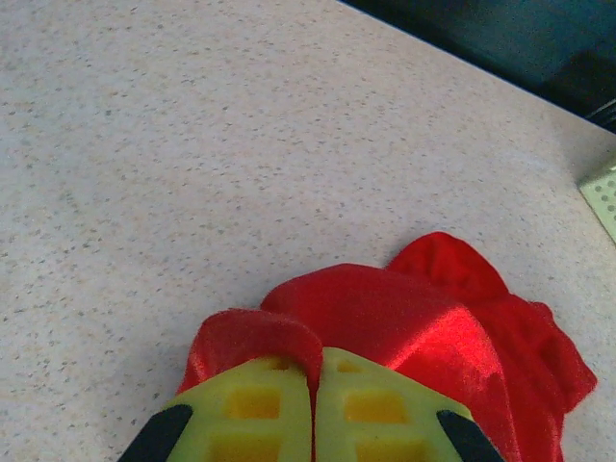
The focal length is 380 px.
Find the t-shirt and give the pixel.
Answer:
(404,318)

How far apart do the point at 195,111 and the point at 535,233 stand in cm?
40.5

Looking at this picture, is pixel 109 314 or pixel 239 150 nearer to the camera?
pixel 109 314

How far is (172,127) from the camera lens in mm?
311

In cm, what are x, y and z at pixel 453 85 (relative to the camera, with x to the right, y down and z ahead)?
(18.7, -18.7, 47.8)

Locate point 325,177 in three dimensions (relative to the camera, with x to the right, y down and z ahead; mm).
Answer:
(17, -50, 355)

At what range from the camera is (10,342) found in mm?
226

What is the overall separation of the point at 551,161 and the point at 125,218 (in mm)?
528

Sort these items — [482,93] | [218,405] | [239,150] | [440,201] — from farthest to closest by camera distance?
[482,93] > [440,201] > [239,150] > [218,405]

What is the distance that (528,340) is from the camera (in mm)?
348

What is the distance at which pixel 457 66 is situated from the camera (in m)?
0.494

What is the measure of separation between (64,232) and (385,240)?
0.860 ft

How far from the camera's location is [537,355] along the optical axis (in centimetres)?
34.3

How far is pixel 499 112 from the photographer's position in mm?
497

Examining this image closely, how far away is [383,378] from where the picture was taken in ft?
0.240

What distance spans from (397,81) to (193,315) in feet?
1.135

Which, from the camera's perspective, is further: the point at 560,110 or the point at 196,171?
the point at 560,110

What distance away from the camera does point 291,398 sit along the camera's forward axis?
6.7 centimetres
